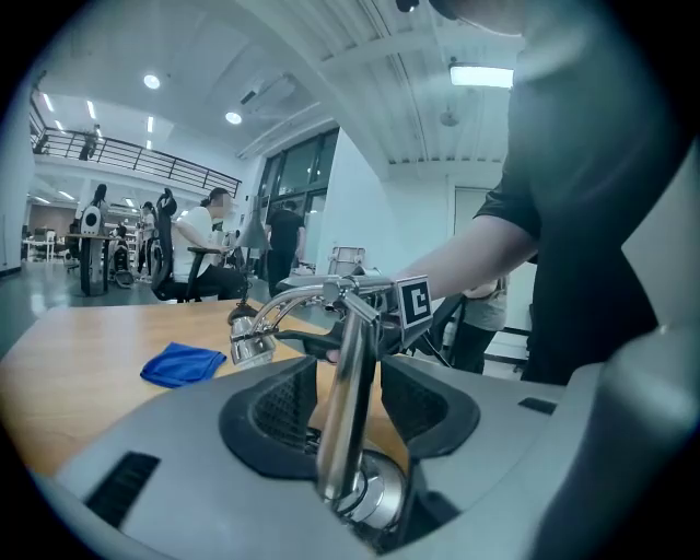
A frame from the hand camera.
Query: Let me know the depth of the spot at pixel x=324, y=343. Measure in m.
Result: 0.18
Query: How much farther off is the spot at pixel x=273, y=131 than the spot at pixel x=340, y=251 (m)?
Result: 0.60
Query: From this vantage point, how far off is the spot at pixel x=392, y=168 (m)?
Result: 2.45
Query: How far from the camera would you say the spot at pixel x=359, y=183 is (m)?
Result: 2.79
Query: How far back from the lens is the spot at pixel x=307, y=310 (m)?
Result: 2.54
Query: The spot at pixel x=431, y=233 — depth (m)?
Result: 2.34
